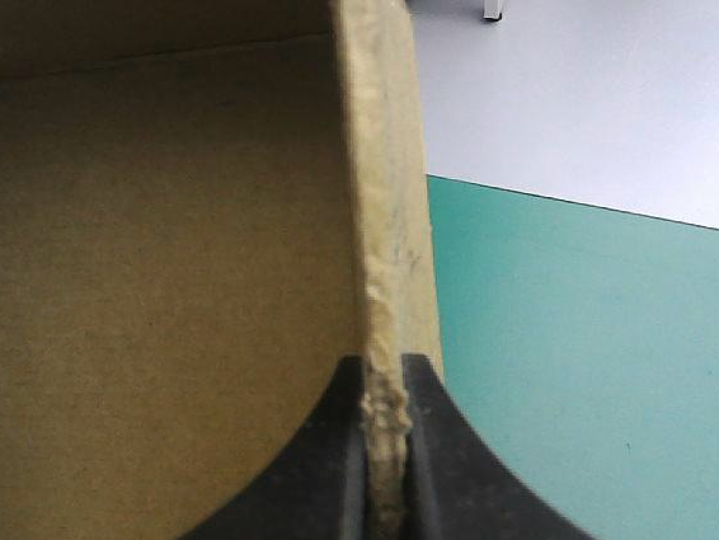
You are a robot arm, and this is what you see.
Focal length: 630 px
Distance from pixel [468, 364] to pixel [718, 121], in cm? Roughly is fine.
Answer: 164
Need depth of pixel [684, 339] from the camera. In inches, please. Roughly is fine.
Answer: 19
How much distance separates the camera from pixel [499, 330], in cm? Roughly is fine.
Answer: 53
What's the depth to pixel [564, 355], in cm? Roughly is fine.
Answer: 51
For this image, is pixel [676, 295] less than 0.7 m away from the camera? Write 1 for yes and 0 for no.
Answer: 1
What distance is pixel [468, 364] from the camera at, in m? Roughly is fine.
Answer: 0.52
